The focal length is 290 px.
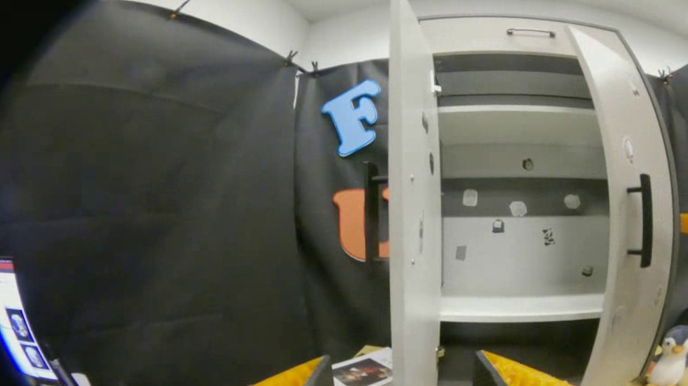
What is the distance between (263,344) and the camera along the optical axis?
82.3 cm

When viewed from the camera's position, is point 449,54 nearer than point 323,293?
Yes

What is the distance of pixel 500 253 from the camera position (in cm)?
62.8

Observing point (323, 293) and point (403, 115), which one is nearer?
point (403, 115)

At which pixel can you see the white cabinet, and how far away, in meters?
(522,265), 0.598 meters

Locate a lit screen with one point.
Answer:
(13, 318)

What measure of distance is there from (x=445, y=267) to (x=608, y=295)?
1.630 ft

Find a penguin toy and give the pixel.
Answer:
(670, 358)

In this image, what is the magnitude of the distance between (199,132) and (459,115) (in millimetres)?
699

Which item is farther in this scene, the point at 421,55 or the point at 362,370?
the point at 362,370

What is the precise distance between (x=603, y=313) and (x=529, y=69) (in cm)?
58.1

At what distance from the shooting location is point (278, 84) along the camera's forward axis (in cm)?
99.9

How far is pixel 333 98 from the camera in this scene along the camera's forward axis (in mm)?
1127

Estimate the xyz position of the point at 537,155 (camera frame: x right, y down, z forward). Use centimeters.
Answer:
(49.8, -13.5, 61.7)

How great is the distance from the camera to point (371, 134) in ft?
3.454

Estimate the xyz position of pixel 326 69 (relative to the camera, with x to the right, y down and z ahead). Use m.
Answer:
(-0.103, -0.624, 1.151)

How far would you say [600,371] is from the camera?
181 mm

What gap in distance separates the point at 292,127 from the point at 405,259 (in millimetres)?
921

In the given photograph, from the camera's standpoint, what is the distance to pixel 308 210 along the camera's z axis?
1.072 metres

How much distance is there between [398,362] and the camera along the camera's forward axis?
22.0 centimetres
